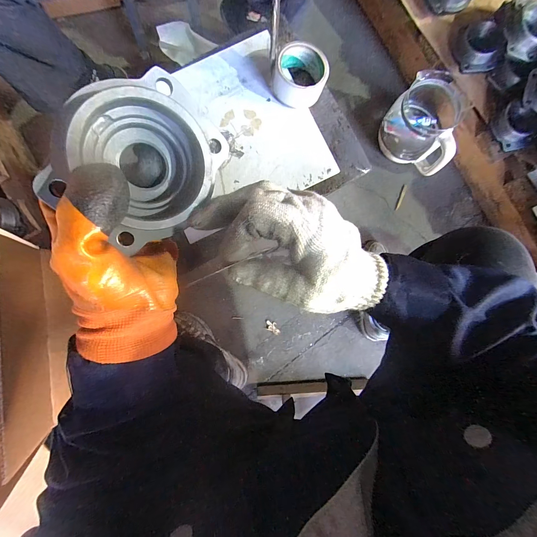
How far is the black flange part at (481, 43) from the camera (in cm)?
64.5
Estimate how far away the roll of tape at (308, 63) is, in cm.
48.4
